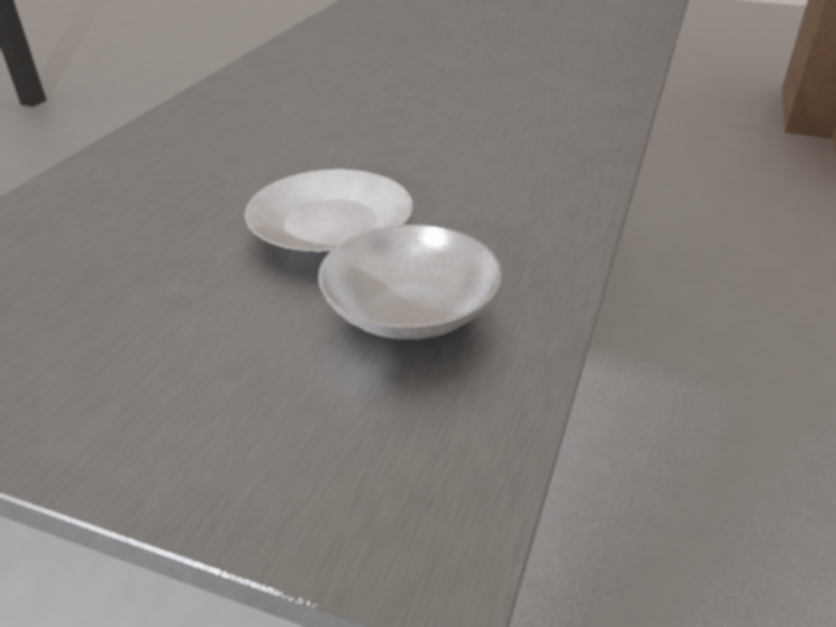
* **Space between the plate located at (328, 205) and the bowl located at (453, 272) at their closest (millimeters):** 16
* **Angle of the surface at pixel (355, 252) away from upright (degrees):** 31
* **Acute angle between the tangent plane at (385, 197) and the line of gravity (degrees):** 62
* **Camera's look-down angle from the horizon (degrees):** 37
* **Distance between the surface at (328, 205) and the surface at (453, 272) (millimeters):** 201
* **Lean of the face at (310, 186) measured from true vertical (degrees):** 61
